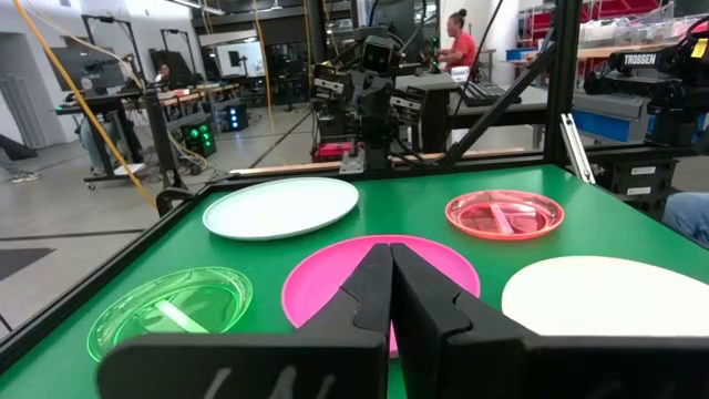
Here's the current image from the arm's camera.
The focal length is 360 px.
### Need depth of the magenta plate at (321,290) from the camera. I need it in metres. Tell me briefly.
Measured from the camera, the magenta plate at (321,290) is 0.39 m away.

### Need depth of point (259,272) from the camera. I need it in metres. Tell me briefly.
Measured from the camera, point (259,272) is 0.45 m away.

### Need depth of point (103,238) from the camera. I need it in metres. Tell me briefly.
Measured from the camera, point (103,238) is 2.79 m away.

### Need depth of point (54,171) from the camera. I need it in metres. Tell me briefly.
Measured from the camera, point (54,171) is 4.96 m away.

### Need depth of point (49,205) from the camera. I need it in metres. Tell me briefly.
Measured from the camera, point (49,205) is 3.71 m away.

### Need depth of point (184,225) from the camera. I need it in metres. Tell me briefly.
Measured from the camera, point (184,225) is 0.61 m away.

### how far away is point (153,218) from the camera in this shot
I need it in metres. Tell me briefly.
In camera coordinates, point (153,218) has a depth of 3.06 m.

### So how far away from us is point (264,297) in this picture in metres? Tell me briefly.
Point (264,297) is at a depth of 0.40 m.

